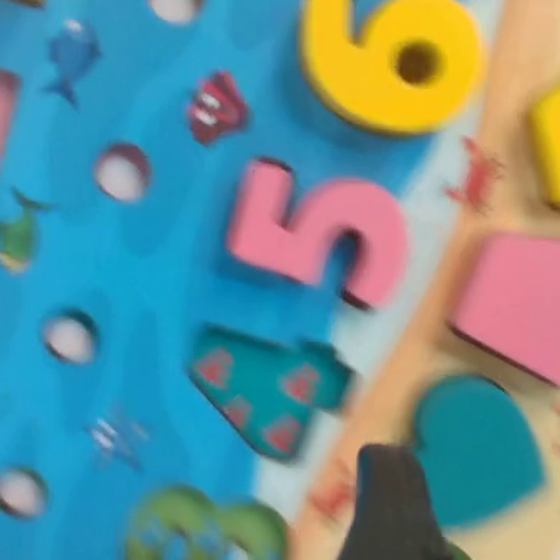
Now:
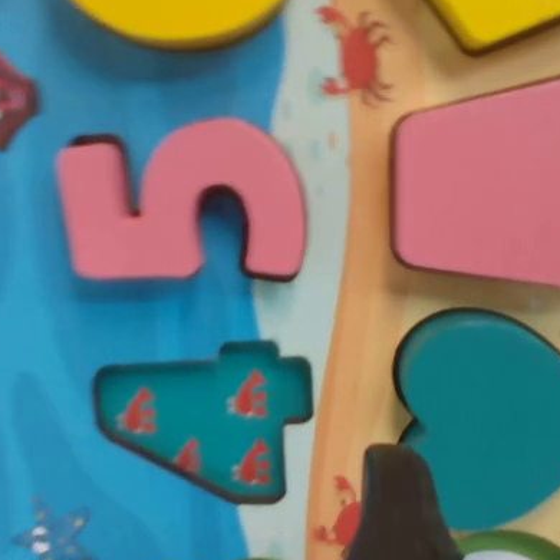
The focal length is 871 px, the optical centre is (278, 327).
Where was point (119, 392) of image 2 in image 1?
[209, 348]
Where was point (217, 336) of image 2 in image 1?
[300, 332]
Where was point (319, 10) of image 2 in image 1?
[465, 140]
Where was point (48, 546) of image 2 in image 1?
[110, 443]
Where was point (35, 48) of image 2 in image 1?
[258, 84]
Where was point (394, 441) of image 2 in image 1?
[393, 447]
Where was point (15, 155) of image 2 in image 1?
[212, 153]
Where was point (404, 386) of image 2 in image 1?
[422, 416]
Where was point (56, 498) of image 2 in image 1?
[132, 409]
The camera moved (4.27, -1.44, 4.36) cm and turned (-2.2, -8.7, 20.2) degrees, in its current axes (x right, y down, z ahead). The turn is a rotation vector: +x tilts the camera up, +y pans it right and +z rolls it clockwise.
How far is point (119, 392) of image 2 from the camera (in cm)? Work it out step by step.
In image 1: (209, 348)
Lens distortion: small
With the camera's turn undone = (209, 348) rotated by (2.2, 8.7, -20.2) degrees = (344, 315)
Disparity in x = 344 - 119 = 225 px
Pixels from centre = 344 - 278 = 66 px
Depth = (focal length × move right - pixels from centre × move ahead) / disparity = (871 × 4.27 - 66 × 4.36) / 225 = (3719.17 - 287.76) / 225 = 3431.41 / 225 = 15.3 cm
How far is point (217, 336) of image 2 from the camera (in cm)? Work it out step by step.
In image 1: (300, 332)
Lens distortion: small
With the camera's turn undone = (300, 332) rotated by (2.2, 8.7, -20.2) degrees = (426, 268)
Disparity in x = 426 - 217 = 209 px
Pixels from centre = 426 - 278 = 148 px
Depth = (focal length × move right - pixels from centre × move ahead) / disparity = (871 × 4.27 - 148 × 4.36) / 209 = (3719.17 - 645.28) / 209 = 3073.89 / 209 = 14.7 cm
